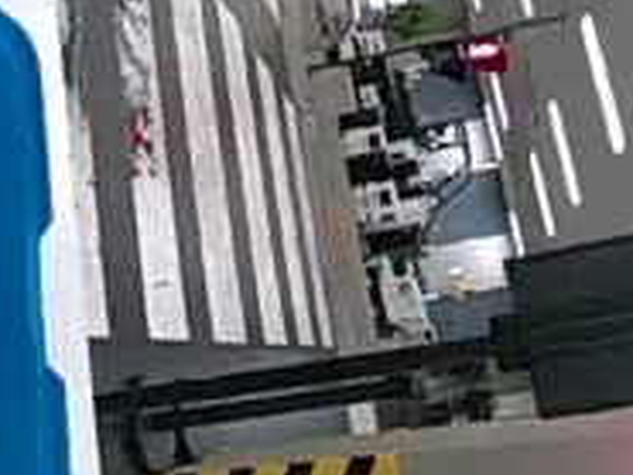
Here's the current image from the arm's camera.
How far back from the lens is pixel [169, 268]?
2921 millimetres

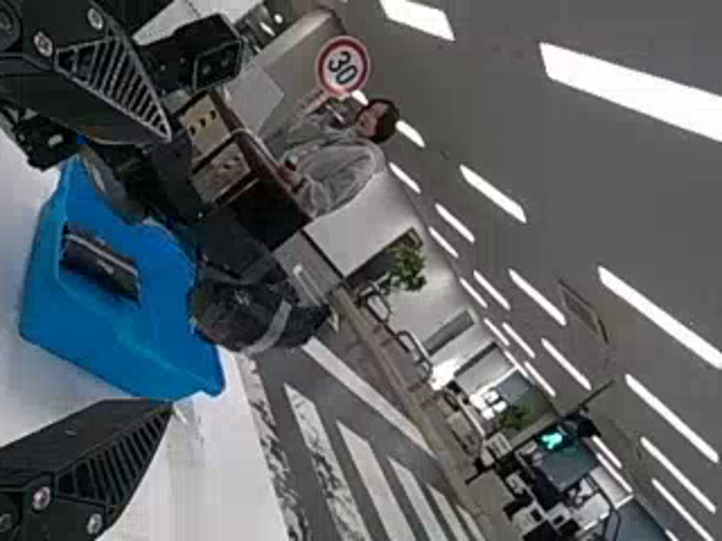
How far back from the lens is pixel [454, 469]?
6617 millimetres

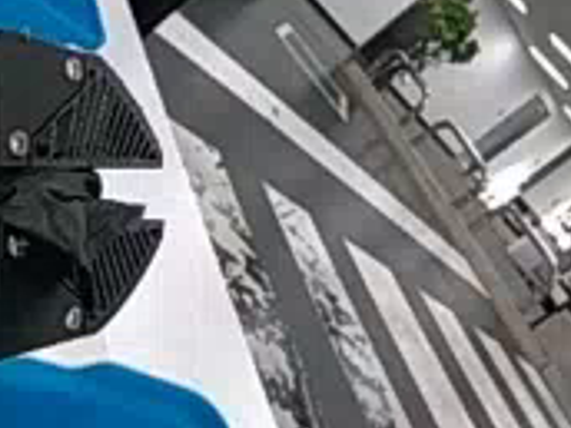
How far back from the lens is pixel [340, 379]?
2715 millimetres

